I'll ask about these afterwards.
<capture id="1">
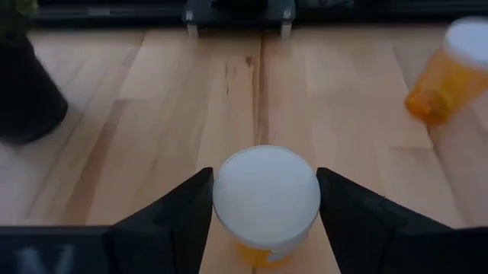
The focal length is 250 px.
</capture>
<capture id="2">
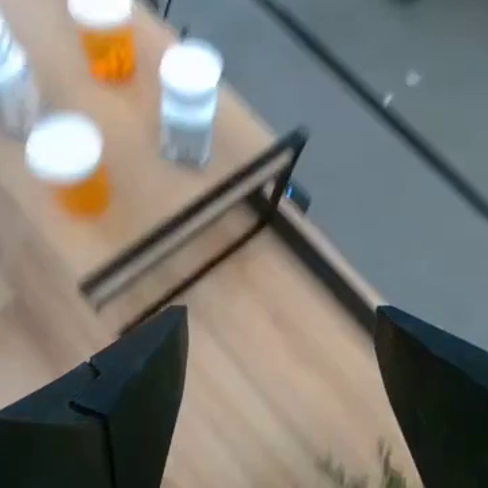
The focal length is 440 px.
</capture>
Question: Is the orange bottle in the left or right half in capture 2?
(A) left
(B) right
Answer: (A)

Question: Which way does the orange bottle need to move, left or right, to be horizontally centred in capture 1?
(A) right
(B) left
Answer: (B)

